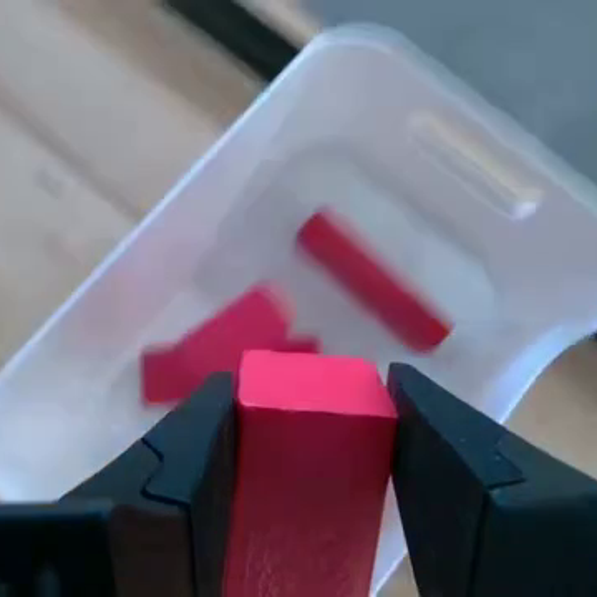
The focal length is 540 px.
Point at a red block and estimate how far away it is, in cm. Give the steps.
Pixel: (315, 408)
Edge pixels: (238, 473), (387, 483)
Size in the image = √((387 − 238)² + (483 − 473)²) = 149 px
Real size ≈ 2.5 cm
Distance = focal length × real size / size in the image = 540 × 2.5 / 149 = 9.1 cm
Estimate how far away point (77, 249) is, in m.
0.25
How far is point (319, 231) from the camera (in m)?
0.24
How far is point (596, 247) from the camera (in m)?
0.19
